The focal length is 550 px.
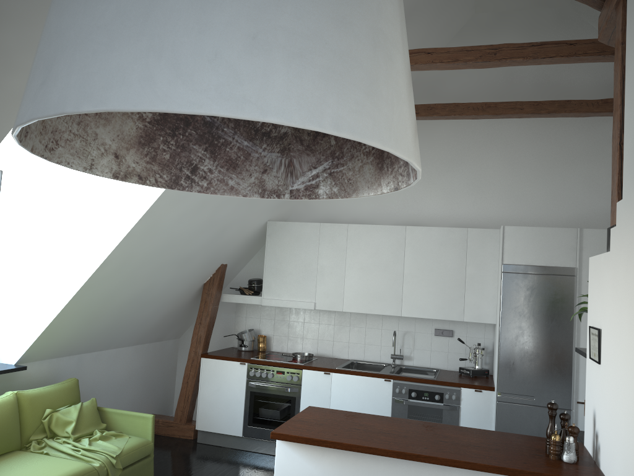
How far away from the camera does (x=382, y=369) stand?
5.86m

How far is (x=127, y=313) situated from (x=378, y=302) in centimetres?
242

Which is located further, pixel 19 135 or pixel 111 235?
pixel 111 235

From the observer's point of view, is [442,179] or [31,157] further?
[442,179]

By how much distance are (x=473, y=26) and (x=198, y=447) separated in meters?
5.30

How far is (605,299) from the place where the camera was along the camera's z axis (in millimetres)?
2783

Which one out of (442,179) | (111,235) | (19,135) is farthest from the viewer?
(442,179)

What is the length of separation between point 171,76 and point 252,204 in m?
4.73

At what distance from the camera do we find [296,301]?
18.9ft

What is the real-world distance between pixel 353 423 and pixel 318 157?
2.41 metres

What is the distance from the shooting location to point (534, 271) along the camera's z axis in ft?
15.9

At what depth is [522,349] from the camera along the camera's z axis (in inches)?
190

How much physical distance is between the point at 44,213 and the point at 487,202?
13.8 ft

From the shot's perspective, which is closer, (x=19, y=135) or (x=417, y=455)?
(x=19, y=135)

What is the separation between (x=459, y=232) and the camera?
5.37 metres

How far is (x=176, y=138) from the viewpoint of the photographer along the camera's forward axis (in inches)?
50.6

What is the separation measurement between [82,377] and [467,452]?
364 centimetres

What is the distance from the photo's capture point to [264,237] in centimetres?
625

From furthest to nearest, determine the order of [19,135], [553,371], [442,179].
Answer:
[442,179], [553,371], [19,135]

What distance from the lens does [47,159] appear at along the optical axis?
102 centimetres

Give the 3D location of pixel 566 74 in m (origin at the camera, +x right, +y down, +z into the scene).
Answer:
(2.57, -1.69, 5.67)

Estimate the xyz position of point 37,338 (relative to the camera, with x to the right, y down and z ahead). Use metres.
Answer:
(-2.16, 0.78, 4.24)

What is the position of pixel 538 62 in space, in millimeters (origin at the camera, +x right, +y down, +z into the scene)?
(1670, -1316, 4130)
